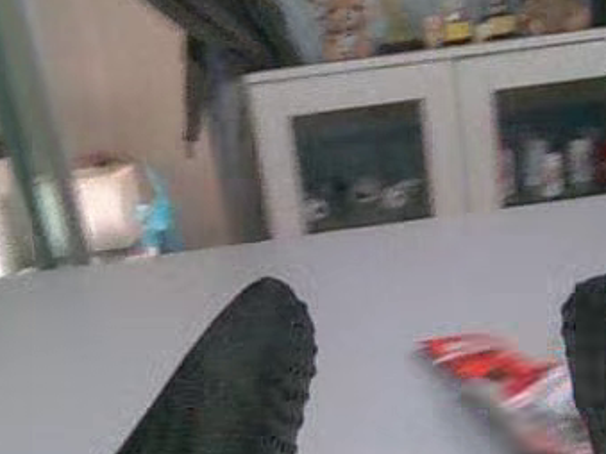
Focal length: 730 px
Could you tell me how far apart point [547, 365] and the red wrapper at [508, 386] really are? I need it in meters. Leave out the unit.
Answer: 0.04
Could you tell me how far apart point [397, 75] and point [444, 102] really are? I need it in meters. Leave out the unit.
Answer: 0.09
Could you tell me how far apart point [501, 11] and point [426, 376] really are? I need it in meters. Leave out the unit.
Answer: 1.12
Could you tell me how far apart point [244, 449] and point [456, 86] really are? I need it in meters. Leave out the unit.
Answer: 1.14
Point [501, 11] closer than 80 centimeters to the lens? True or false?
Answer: False.
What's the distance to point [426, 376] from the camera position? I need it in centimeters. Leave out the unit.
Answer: 40
